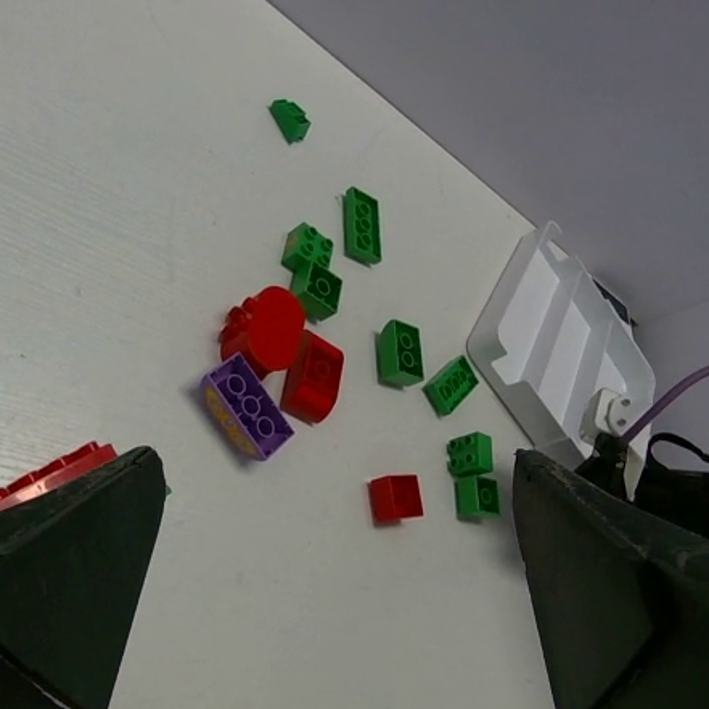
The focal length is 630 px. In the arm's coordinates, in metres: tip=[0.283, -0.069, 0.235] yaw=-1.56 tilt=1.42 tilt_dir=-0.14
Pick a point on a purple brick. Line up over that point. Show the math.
Purple brick: at (235, 397)
Spot straight below the gripper: (13, 582)
Error right in the picture: about 0.095 m
Error up in the picture: about 0.121 m
Picture right, in the arm's axes = (cos(yaw), sin(yaw)) = (cos(-1.56), sin(-1.56)) = (0.011, -1.000)
Picture up, in the arm's axes = (-sin(yaw), cos(yaw)) = (1.000, 0.011)
Move = error right * picture right + error up * picture up = 0.095 * (0.011, -1.000) + 0.121 * (1.000, 0.011) = (0.122, -0.094) m
Target = tip + move = (0.283, -0.069) + (0.122, -0.094) = (0.405, -0.163) m
Distance to move = sqrt(0.122^2 + (-0.094)^2) = 0.154 m
Lined up before moving (within 0.02 m)? 0.154 >= 0.02, so no
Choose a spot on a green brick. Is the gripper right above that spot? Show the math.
Green brick: at (399, 354)
Spot straight below the gripper: (13, 582)
Error right in the picture: about 0.240 m
Error up in the picture: about 0.208 m
Picture right, in the arm's axes = (cos(yaw), sin(yaw)) = (cos(-1.56), sin(-1.56)) = (0.011, -1.000)
Picture up, in the arm's axes = (-sin(yaw), cos(yaw)) = (1.000, 0.011)
Move = error right * picture right + error up * picture up = 0.240 * (0.011, -1.000) + 0.208 * (1.000, 0.011) = (0.211, -0.238) m
Target = tip + move = (0.283, -0.069) + (0.211, -0.238) = (0.494, -0.307) m
Distance to move = sqrt(0.211^2 + (-0.238)^2) = 0.318 m
Lined up (within 0.02 m)? 0.318 >= 0.02, so no
